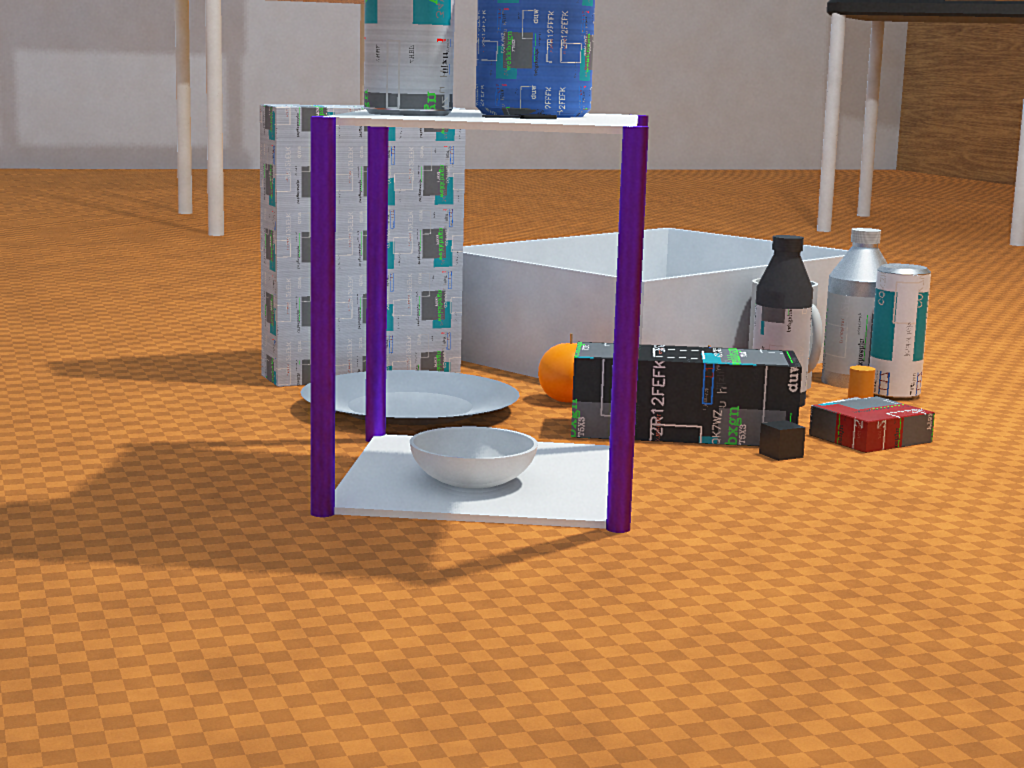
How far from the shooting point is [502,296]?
1.62 m

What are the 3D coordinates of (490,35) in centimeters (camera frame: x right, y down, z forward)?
(-1.6, -26.2, 113.8)

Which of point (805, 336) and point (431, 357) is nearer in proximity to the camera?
point (805, 336)

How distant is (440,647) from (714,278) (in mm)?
780

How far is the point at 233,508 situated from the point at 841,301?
2.427 ft

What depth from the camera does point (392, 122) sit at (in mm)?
1046

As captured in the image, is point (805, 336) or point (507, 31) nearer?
point (507, 31)

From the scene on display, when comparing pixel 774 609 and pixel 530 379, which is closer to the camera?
pixel 774 609

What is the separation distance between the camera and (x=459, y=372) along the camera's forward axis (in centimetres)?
160.6

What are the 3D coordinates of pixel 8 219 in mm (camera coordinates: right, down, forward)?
(-966, -315, 2908)

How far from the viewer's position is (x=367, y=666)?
2.742 ft

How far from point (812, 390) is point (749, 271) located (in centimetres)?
14.2

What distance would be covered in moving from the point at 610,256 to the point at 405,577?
3.177ft

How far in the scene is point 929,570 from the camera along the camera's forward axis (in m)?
1.02

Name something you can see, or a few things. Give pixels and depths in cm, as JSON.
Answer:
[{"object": "key", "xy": [524, 116], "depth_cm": 110.2}, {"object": "cylinder", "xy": [861, 382], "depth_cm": 151.4}]

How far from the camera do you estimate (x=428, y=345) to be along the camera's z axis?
158.4 centimetres

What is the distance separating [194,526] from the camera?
3.517ft

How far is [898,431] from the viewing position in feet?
4.41
